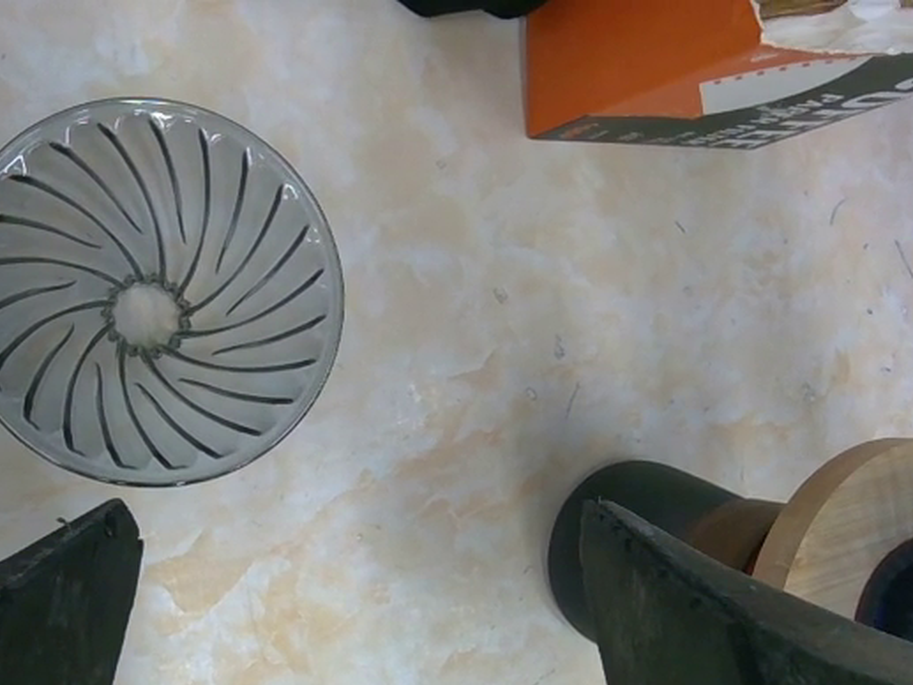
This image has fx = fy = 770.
Q: From the jaws, how far left or right is the wooden disc seen at <905, 489>?
A: Just about 0.164 m to the right.
